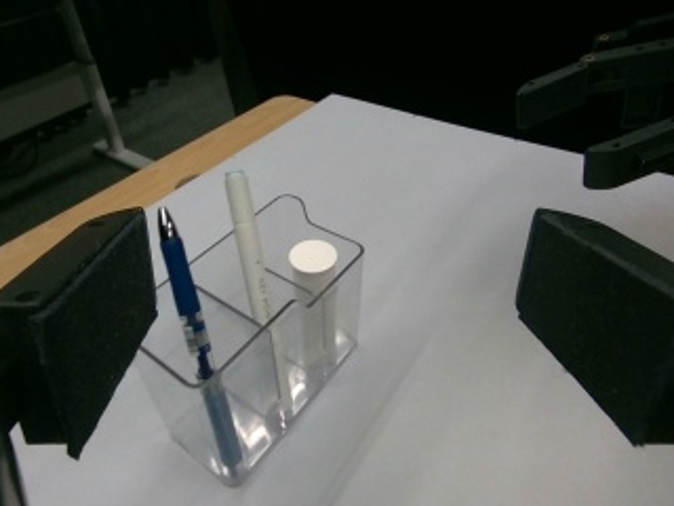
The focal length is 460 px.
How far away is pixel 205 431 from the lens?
211mm

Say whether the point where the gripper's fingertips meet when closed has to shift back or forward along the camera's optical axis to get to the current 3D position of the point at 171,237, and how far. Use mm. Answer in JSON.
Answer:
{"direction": "forward", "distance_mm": 104}

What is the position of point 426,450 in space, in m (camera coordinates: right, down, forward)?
(0.051, 0.113, 0.265)

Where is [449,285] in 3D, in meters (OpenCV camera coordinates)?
(0.087, 0.025, 0.362)

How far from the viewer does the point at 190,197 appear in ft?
1.515

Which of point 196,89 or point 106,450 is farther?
point 196,89

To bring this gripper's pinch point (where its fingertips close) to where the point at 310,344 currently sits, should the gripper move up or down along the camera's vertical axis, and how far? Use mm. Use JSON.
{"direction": "down", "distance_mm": 48}

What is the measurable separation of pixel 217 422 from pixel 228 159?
0.371 m

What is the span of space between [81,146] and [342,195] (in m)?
1.909

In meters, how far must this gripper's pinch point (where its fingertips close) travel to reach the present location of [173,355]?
0.175

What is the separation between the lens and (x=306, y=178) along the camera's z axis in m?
0.482

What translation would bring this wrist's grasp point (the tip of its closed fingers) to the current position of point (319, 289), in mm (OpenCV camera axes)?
(-12, 18, 140)

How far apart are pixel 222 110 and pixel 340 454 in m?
2.137

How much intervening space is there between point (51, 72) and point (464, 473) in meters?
1.838

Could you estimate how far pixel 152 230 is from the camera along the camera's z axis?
16.53 inches

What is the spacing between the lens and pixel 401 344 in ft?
1.055

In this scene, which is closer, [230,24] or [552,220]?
[552,220]

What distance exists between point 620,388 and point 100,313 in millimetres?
87

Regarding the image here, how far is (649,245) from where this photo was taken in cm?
39.3

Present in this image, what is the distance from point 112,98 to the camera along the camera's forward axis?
2226 mm

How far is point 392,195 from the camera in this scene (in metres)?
0.456

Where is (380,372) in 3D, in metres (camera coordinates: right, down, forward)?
(0.028, 0.079, 0.305)

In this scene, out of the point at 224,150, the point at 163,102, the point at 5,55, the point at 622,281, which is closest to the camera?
the point at 622,281

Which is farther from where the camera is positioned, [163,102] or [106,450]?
[163,102]

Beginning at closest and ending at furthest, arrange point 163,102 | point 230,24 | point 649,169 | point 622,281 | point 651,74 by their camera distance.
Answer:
point 622,281 → point 649,169 → point 651,74 → point 230,24 → point 163,102

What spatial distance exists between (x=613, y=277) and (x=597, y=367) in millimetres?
17

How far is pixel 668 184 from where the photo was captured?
0.456 meters
